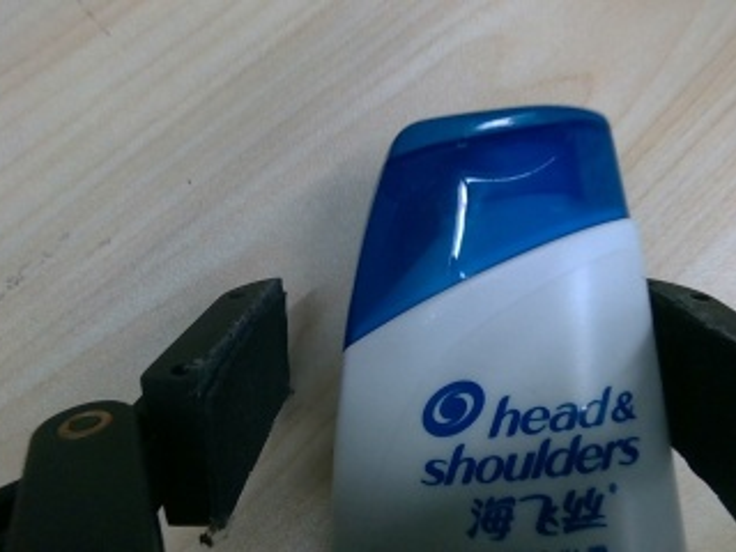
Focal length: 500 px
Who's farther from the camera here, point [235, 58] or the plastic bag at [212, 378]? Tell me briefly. I don't see a plastic bag.
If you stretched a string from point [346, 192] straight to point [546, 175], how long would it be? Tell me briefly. I get 4.9 centimeters.
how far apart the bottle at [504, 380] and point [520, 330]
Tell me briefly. ~0.8 centimeters
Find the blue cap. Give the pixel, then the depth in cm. [497, 196], 7.8 centimeters
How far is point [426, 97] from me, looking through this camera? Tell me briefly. Point [426, 97] sits about 11.5 centimeters away.
